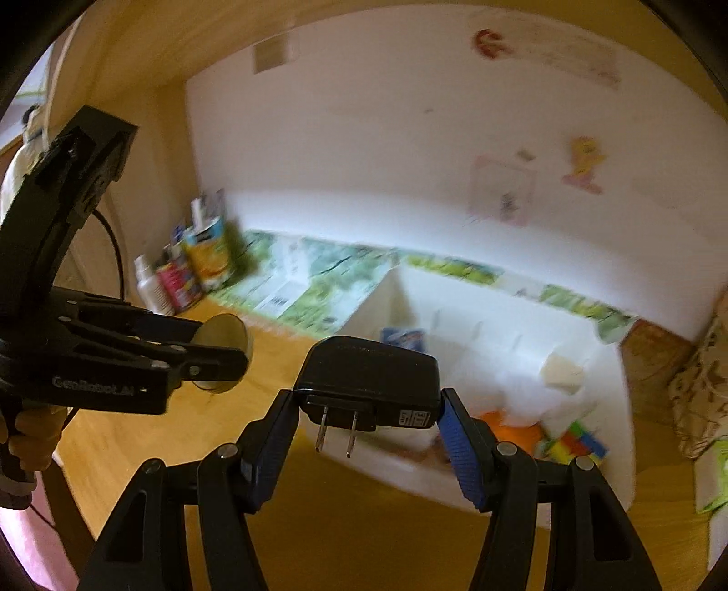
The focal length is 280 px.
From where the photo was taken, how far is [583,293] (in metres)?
0.285

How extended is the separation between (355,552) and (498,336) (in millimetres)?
311

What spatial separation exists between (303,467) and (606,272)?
419 millimetres

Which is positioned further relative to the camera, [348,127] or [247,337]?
[348,127]

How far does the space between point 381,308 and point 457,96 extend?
0.904ft

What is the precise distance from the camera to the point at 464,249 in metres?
0.335

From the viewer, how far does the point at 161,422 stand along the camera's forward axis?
0.276 meters

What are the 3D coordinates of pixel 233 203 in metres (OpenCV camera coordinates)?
(-0.253, -0.221, 0.453)

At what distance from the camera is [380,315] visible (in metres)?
0.353

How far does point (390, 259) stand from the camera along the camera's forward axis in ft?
1.270

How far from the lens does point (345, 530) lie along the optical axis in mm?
200

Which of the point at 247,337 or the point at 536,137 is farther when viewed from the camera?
the point at 536,137

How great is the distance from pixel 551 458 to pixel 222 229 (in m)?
0.588

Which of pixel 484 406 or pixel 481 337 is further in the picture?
pixel 481 337

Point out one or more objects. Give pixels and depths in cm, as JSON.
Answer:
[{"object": "white divided bin", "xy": [492, 328], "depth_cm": 35.0}, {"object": "coloured cube", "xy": [575, 443], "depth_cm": 19.0}, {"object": "black plug adapter", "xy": [368, 377], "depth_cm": 10.7}]

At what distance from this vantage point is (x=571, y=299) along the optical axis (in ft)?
0.972

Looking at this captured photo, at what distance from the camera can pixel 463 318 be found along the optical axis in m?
0.364

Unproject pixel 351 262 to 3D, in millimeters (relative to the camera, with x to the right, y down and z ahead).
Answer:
(-26, -89, 423)
